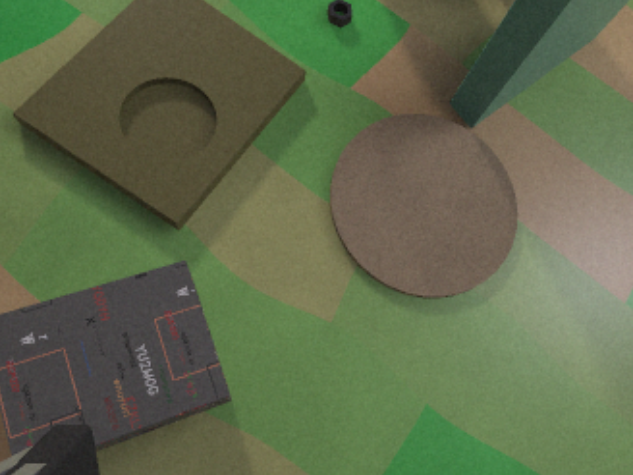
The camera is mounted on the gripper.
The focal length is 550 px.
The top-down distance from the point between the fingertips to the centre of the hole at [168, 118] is 16.3 centimetres.
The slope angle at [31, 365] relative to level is 0°.
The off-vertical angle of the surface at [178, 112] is 90°.
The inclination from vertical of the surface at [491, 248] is 90°.
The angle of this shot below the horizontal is 70°.
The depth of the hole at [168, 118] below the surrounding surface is 0.5 centimetres.
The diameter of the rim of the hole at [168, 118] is 4.5 centimetres.
